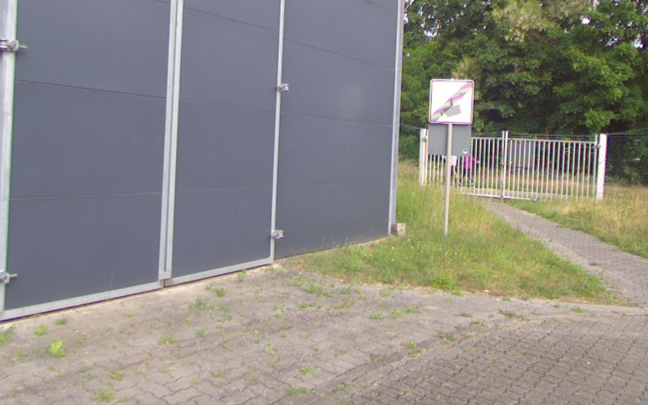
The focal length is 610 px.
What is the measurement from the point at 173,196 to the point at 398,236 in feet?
13.0

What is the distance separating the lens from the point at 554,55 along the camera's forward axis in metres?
28.5

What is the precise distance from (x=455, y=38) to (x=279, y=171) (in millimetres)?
34734

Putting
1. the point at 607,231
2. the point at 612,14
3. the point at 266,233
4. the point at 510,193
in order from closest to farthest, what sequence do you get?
the point at 266,233, the point at 607,231, the point at 510,193, the point at 612,14

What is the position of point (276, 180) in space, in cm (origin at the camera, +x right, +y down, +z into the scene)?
(-54, -24, 681)

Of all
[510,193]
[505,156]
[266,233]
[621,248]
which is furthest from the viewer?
[510,193]

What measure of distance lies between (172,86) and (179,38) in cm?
42

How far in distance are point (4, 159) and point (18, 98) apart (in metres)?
0.42

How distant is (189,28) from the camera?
5337mm

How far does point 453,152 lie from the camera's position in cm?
2399

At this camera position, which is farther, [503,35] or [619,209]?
[503,35]

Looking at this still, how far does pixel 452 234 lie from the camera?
9.04 meters

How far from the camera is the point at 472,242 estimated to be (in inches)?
325

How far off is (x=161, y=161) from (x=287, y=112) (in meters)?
1.99

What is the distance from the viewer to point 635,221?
456 inches

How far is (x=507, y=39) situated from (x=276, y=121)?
24.4m

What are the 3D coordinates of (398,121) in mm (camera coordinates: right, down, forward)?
(1113, -1178, 9095)

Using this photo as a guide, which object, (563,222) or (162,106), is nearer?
(162,106)

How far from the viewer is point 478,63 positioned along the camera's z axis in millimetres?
29254

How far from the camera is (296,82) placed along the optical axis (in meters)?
6.95

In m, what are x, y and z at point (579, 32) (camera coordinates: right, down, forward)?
(10.81, -6.97, 25.83)

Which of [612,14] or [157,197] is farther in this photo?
[612,14]

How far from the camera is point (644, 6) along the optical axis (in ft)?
81.4
